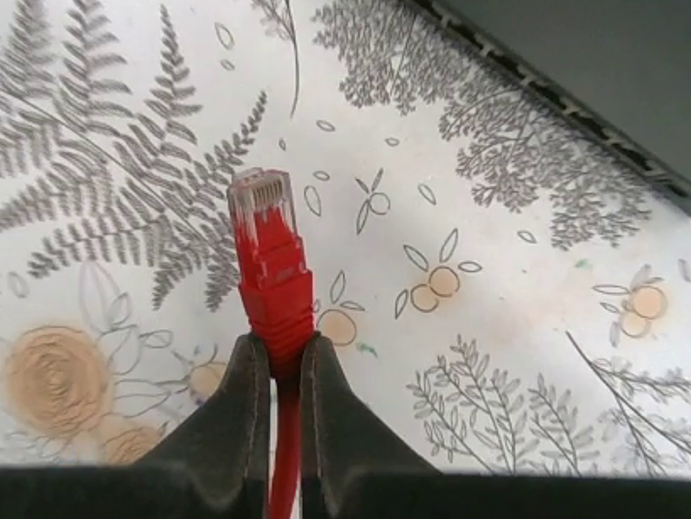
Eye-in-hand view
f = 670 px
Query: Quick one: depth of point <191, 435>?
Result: Roughly 9 cm
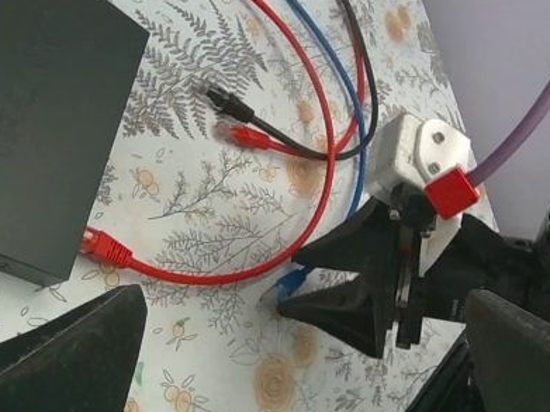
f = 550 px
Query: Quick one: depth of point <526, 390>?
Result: Roughly 10 cm
